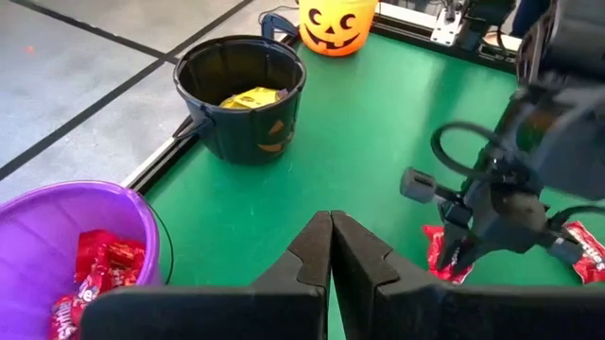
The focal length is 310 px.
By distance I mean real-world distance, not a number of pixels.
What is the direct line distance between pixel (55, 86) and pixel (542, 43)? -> ~2.39m
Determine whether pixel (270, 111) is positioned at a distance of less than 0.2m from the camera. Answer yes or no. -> no
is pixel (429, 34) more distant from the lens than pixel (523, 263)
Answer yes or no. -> yes
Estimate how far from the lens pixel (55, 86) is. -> The depth is 1.85m.
